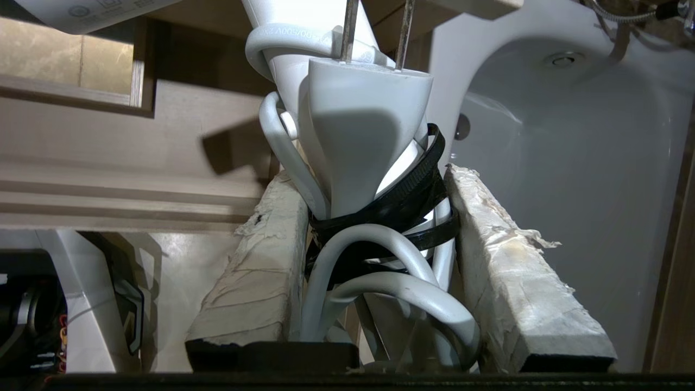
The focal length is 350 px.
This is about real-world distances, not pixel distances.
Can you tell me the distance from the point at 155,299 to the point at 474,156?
0.957 metres

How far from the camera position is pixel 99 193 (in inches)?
25.14

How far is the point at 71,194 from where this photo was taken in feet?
2.046

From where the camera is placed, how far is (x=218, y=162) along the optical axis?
28.04 inches

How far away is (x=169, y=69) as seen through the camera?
2.170ft

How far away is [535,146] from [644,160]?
0.827ft

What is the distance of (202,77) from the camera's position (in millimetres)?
684

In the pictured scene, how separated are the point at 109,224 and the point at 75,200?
122 millimetres

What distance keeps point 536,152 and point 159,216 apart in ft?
3.105

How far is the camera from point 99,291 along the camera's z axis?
2.234 ft

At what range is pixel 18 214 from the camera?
0.555 metres

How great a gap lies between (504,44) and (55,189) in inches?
32.49

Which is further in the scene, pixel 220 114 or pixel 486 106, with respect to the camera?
pixel 486 106

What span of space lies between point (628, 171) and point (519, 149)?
27.7 centimetres

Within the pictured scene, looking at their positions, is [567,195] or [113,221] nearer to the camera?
[113,221]

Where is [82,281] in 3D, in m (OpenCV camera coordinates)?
(-0.515, 0.168, 0.657)

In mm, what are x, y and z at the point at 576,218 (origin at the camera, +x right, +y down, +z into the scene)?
(575, 60, 865)

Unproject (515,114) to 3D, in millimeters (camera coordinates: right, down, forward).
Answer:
(476, -230, 983)

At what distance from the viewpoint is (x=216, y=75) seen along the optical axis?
2.279 ft

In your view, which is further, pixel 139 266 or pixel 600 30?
pixel 139 266

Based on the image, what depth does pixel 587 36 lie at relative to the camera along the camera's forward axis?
0.614 metres
